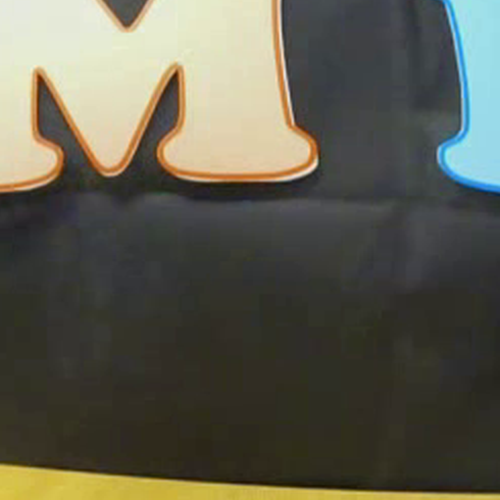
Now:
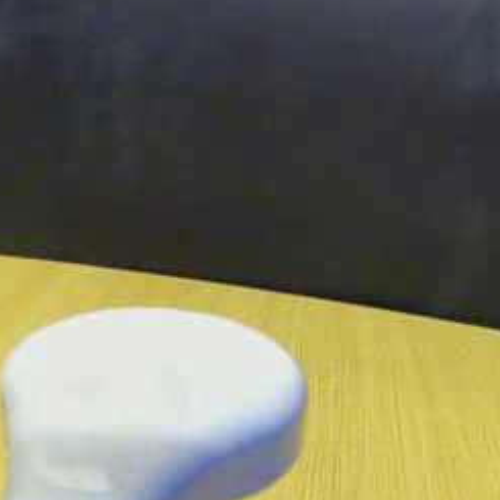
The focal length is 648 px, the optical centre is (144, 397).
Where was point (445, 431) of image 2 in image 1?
out of view
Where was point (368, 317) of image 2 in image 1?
[315, 494]
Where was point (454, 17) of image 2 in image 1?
[366, 229]
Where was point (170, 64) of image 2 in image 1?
[134, 296]
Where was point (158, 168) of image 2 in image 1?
[130, 384]
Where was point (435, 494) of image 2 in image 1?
out of view
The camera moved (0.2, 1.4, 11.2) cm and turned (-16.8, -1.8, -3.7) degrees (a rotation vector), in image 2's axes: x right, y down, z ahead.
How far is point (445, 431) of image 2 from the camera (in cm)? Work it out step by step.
Match in image 1: out of view, so can't triangulate
Depth by eye ≈ 40.0 cm
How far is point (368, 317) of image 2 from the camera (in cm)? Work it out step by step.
Match in image 1: (315, 494)
Lens distortion: too large to triangulate
Depth by eye ≈ 53.3 cm
